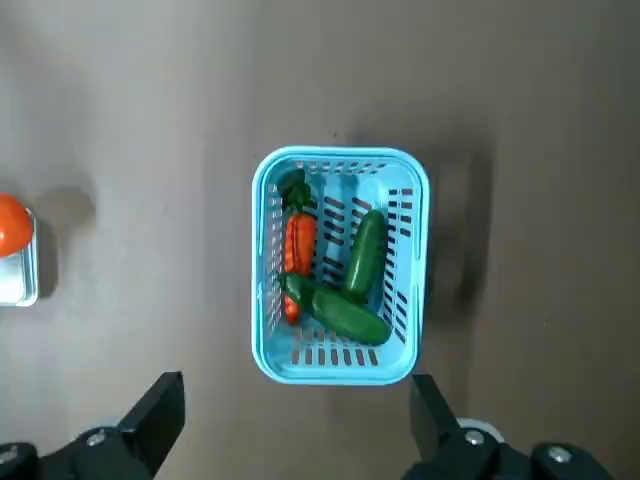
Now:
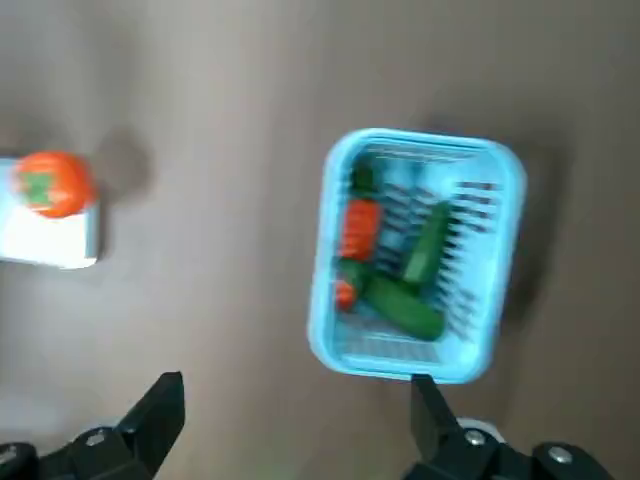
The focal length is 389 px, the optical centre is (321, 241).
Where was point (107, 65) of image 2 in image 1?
[42, 106]
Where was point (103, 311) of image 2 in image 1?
[55, 348]
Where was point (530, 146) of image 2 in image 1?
[454, 151]
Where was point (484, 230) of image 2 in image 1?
[410, 233]
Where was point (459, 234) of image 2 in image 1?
[395, 240]
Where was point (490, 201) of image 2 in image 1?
[412, 205]
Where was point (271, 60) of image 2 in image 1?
[201, 90]
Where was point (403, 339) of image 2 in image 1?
[348, 346]
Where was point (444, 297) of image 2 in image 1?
[390, 302]
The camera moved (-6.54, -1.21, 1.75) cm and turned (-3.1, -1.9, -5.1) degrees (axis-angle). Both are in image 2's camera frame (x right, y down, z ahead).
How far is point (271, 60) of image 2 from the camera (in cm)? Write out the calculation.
Same point in image 1: (201, 90)
Lens distortion: small
Without the rotation = (201, 90) rotated by (3.1, 1.9, 5.1) degrees = (227, 57)
Shift in x = 227 − 271 = -44 px
Pixels from centre = 227 − 321 = -94 px
Depth = (focal length × move right − pixels from centre × move ahead) / shift = (389 × (-6.54) − (-94) × 1.75) / (-44) = (-2544.06 − (-164.5)) / (-44) = -2379.56 / (-44) = 54.1 cm
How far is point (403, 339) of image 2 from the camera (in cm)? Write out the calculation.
Same point in image 1: (348, 346)
Lens distortion: small
Without the rotation = (348, 346) rotated by (3.1, 1.9, 5.1) degrees = (352, 326)
Shift in x = 352 − 403 = -51 px
Pixels from centre = 352 − 321 = 31 px
Depth = (focal length × move right − pixels from centre × move ahead) / shift = (389 × (-6.54) − 31 × 1.75) / (-51) = (-2544.06 − 54.25) / (-51) = -2598.31 / (-51) = 50.9 cm
